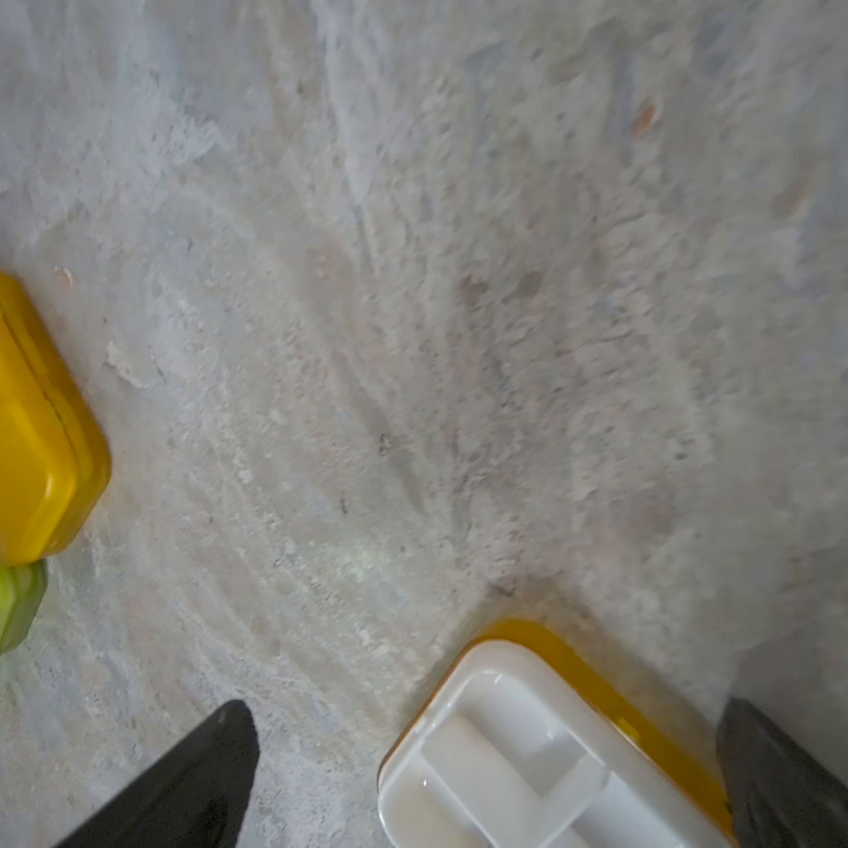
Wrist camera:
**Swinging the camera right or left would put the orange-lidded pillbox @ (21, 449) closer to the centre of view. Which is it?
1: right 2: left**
2: left

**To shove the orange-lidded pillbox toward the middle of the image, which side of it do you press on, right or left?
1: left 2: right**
1: left

